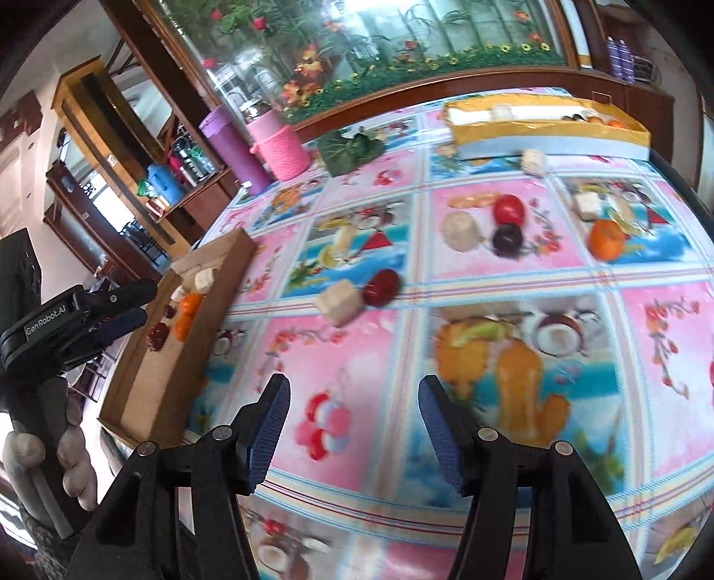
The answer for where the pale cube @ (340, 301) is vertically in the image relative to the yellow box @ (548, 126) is down.
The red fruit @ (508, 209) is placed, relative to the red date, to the right in this shot.
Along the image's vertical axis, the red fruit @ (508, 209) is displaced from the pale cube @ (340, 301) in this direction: up.
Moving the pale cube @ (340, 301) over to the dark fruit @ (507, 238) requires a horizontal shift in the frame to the right.
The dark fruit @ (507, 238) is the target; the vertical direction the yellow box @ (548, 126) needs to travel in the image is down.
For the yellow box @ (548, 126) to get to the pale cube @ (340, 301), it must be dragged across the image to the left.
